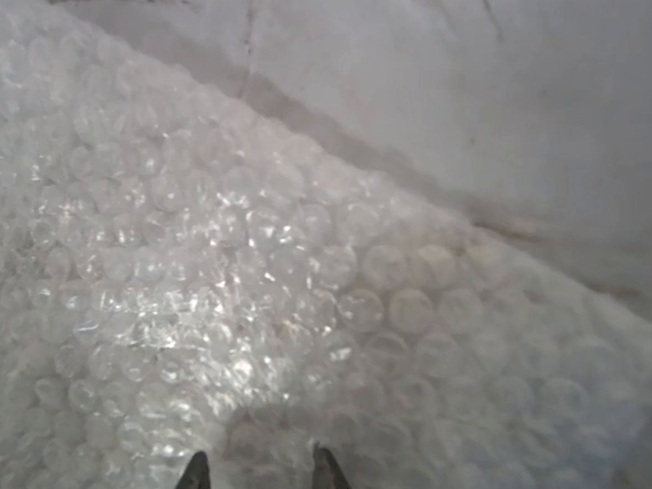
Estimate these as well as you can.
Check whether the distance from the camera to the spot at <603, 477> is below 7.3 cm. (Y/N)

N

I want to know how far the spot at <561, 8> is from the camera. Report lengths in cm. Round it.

Approximately 10 cm.

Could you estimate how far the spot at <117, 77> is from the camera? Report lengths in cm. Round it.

Roughly 11 cm from the viewpoint.

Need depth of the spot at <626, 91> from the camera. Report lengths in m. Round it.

0.10 m, roughly.

